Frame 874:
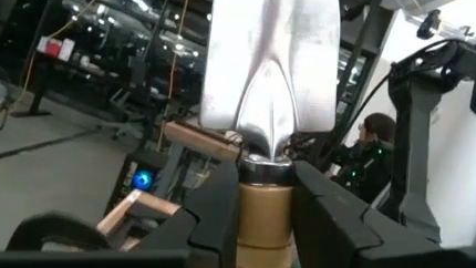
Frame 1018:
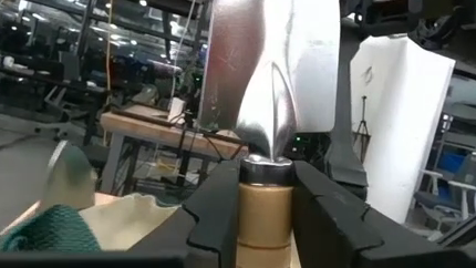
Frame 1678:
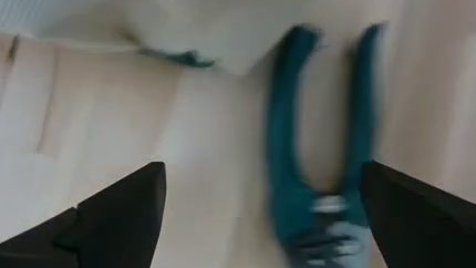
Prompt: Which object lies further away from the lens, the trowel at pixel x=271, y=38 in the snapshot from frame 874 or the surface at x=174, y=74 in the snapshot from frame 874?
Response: the surface at x=174, y=74 in the snapshot from frame 874

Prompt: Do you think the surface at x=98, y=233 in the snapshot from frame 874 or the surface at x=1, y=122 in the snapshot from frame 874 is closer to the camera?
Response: the surface at x=98, y=233 in the snapshot from frame 874

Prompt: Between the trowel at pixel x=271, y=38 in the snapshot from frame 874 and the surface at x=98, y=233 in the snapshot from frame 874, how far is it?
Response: 0.36 m

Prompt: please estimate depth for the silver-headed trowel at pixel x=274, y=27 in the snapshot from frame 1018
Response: 0.10 m

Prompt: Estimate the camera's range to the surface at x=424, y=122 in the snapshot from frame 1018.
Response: 3.73 m

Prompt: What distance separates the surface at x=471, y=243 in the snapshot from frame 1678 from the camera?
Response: 0.06 m

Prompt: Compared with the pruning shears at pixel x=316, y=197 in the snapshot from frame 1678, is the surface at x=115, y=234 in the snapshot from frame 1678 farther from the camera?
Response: nope

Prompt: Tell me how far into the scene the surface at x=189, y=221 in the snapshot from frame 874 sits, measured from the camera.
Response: 0.07 m

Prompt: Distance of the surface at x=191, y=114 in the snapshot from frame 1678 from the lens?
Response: 0.18 m

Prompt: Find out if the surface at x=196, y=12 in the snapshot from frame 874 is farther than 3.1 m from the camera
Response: yep

